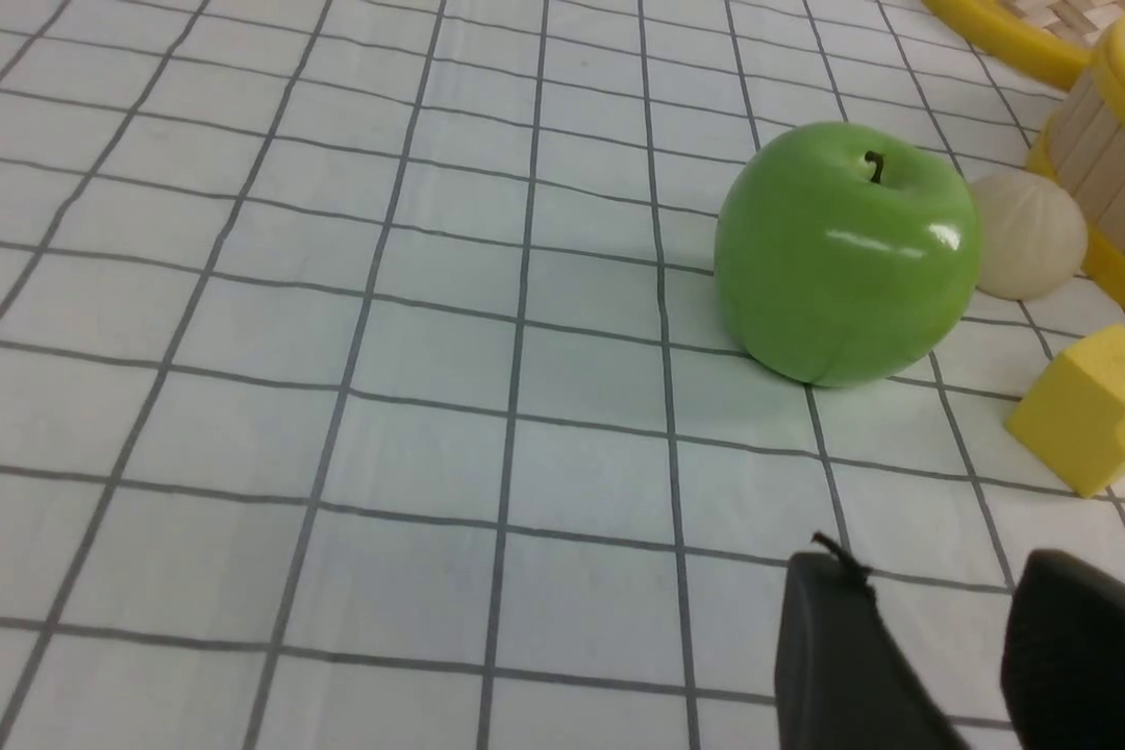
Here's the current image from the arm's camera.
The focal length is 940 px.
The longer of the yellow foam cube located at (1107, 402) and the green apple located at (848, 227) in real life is the green apple.
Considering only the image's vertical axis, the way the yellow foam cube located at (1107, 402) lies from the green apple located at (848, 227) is down.
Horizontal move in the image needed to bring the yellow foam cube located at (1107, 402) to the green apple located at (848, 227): left.
